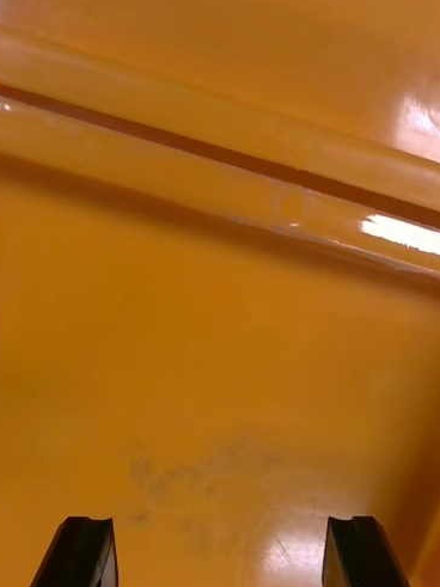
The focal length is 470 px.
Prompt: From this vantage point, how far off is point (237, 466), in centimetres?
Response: 24.0 cm

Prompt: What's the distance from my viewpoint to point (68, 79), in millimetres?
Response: 136 mm

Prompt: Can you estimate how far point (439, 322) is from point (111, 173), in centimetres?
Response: 17.7 cm

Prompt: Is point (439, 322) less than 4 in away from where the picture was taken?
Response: No

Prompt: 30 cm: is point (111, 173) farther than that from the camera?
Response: No

